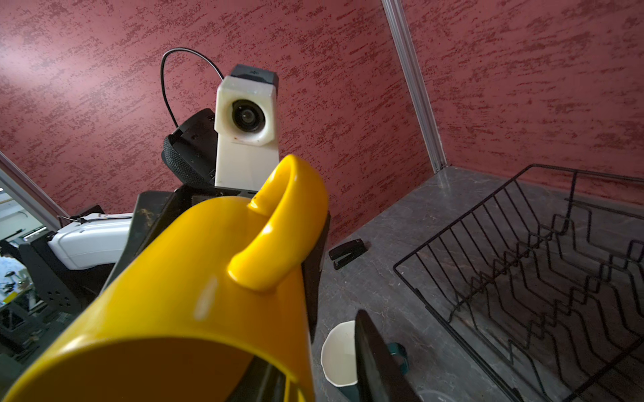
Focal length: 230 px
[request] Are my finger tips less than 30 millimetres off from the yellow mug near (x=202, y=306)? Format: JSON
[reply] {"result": false}
